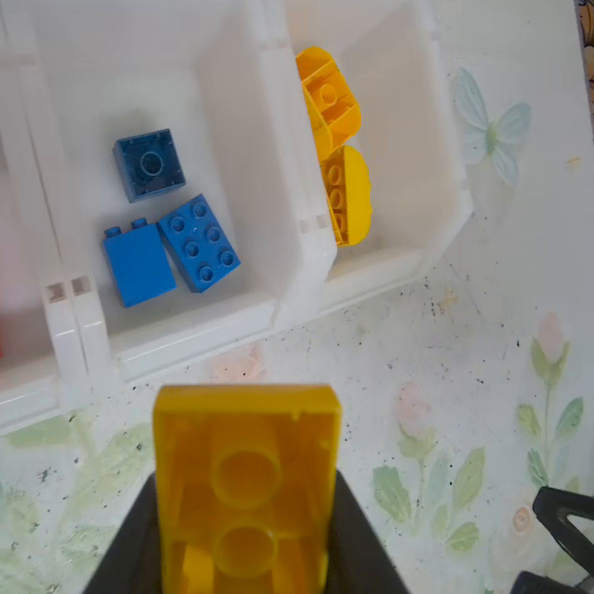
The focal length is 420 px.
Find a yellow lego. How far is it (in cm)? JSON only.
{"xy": [245, 442], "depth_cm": 7.2}
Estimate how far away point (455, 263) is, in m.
0.370
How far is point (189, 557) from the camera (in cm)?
7.6
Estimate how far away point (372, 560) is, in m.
0.069
